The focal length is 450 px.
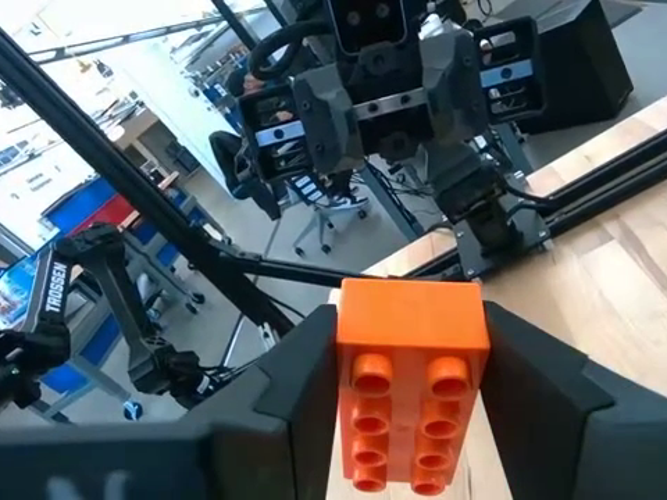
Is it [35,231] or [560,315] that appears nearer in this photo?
[560,315]

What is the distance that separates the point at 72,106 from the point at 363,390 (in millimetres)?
619

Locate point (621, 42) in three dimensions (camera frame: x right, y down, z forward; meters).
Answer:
(1.910, -1.376, 2.794)

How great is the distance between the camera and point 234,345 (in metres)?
2.993

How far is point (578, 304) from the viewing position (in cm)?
47.6

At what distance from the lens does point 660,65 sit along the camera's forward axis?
2.296m

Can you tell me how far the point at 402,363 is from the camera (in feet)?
0.295

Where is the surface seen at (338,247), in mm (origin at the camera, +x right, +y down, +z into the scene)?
(41, -16, 3132)

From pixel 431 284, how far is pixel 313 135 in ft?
0.617

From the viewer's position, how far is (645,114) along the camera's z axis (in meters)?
0.629

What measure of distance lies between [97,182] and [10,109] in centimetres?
112.3

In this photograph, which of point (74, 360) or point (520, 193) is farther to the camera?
point (74, 360)

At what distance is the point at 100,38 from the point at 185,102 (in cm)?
88.9

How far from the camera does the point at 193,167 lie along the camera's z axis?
4.946m

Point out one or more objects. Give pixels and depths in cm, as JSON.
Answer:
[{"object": "orange-red block", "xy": [410, 375], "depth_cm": 9.2}]

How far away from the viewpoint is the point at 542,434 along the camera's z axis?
0.069 m

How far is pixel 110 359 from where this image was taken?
347.3cm

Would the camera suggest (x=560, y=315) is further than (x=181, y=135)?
No
